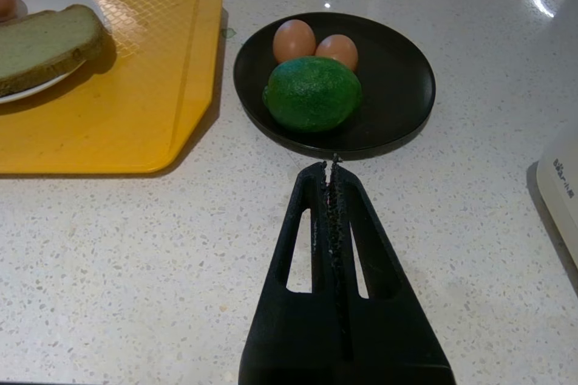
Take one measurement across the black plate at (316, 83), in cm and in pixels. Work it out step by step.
Real size: about 19.8 cm
Endpoints: (234, 83), (435, 83)
Size in the image = 435 - 234 = 201 px
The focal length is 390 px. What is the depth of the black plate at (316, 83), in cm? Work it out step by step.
Depth = focal length * real size / size in the image = 390 * 19.8 / 201 = 38.4 cm
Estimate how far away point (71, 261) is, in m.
0.294
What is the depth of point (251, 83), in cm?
38.6
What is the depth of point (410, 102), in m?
0.382
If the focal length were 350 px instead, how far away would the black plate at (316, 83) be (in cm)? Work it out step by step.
Depth = focal length * real size / size in the image = 350 * 19.8 / 201 = 34.5 cm
